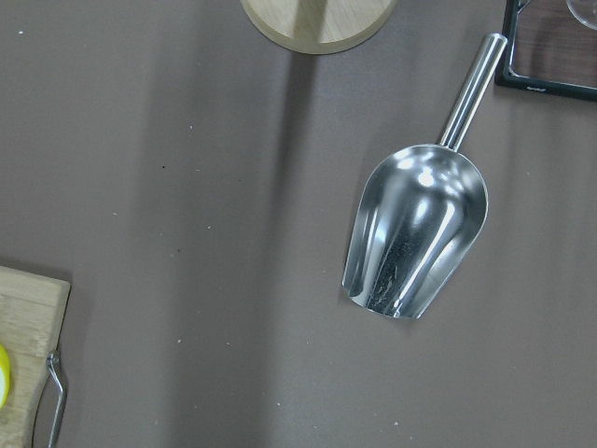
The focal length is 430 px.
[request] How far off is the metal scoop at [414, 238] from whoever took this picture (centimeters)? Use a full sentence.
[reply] From the lens, the metal scoop at [414, 238] is about 35.5 centimeters away.
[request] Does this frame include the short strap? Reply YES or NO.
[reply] NO.
